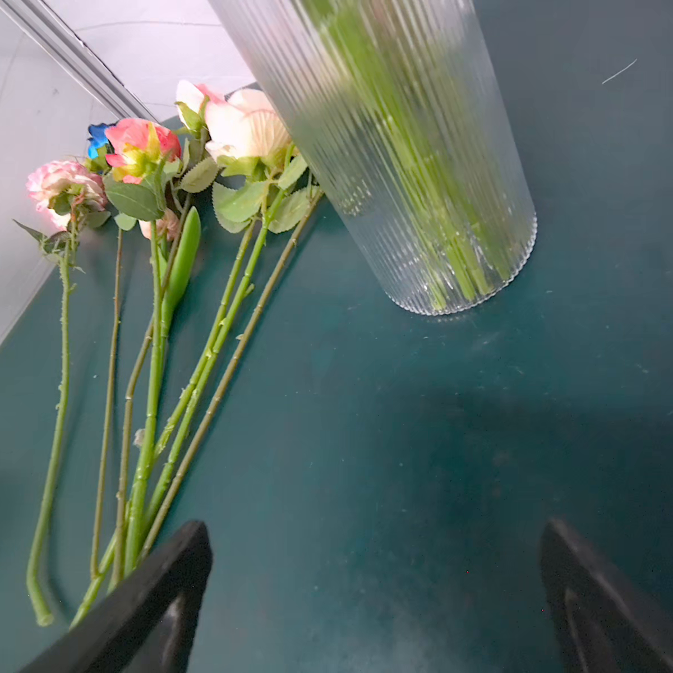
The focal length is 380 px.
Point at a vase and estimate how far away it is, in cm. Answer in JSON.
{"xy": [373, 73], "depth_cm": 12.5}
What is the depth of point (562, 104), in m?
0.228
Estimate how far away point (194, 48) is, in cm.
53.4
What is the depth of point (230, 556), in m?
0.186
